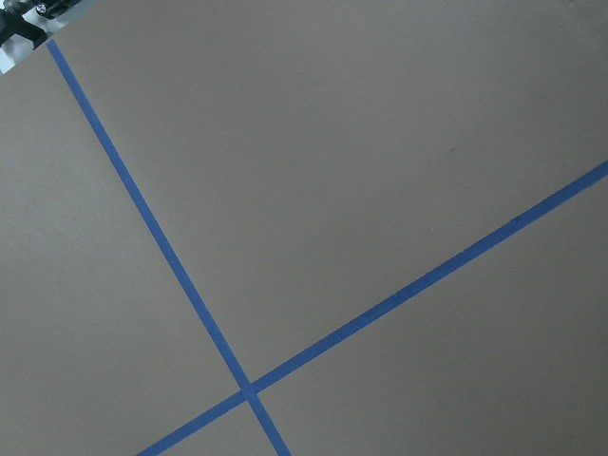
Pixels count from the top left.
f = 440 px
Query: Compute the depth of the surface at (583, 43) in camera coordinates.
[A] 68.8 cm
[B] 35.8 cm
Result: B
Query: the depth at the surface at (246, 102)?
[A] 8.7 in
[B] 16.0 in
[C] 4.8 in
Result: B
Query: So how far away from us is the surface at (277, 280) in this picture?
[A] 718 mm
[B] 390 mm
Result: B
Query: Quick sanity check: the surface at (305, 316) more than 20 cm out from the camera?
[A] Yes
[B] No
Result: A
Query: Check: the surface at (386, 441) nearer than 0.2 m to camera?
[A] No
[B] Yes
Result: A
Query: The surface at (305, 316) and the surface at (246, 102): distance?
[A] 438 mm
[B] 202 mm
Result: B
